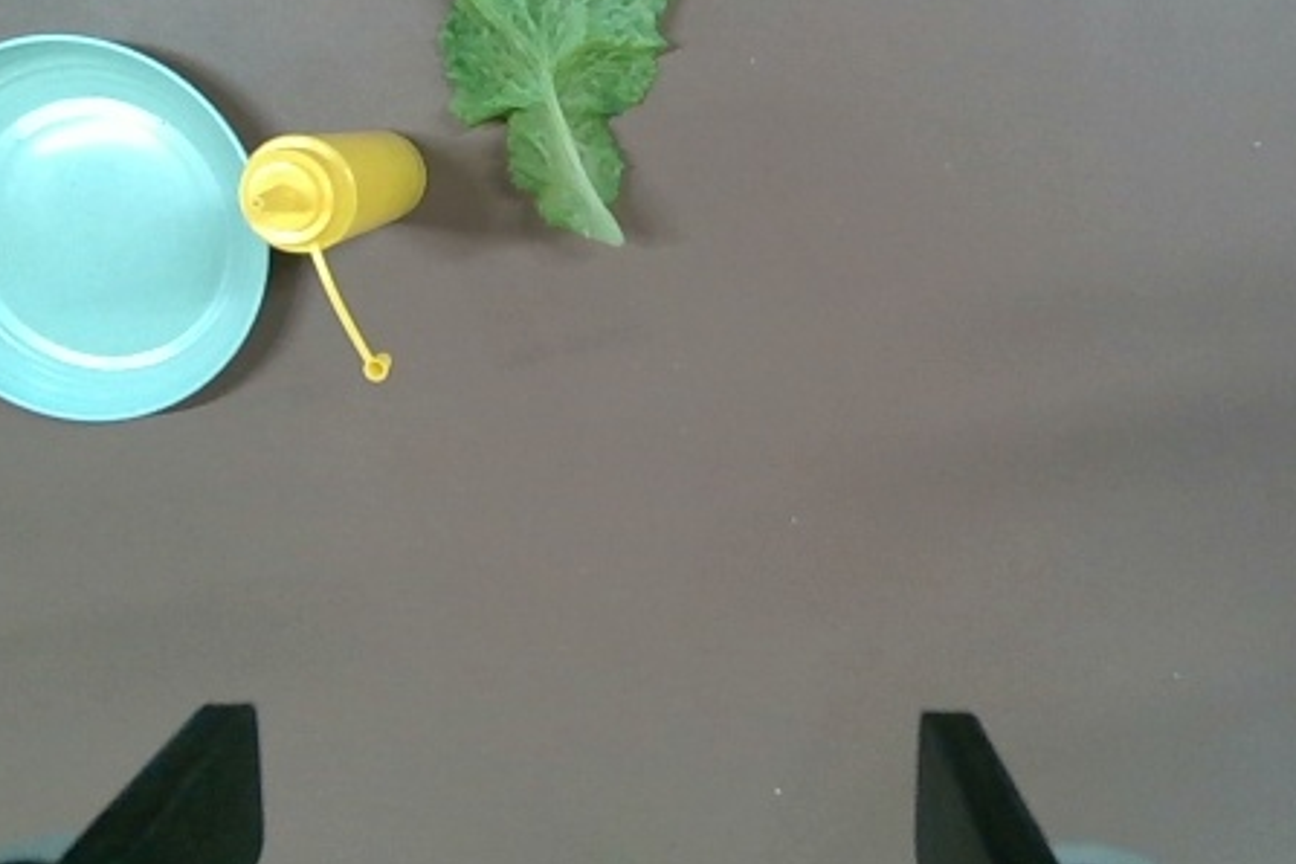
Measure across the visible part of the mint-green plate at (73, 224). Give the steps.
True size ≈ 19.8 cm
Opposite edges: (25, 39), (117, 420)
Size in the image = sqrt((117 - 25)^2 + (420 - 39)^2) = 392 px
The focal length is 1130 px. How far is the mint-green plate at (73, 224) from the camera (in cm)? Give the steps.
Depth = focal length * true size / size in the image = 1130 * 19.8 / 392 = 57.1 cm
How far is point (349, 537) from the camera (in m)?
0.628
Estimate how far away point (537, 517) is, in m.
0.625
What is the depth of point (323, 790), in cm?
66.1
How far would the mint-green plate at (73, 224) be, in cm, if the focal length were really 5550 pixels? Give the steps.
Depth = focal length * true size / size in the image = 5550 * 19.8 / 392 = 280.3 cm
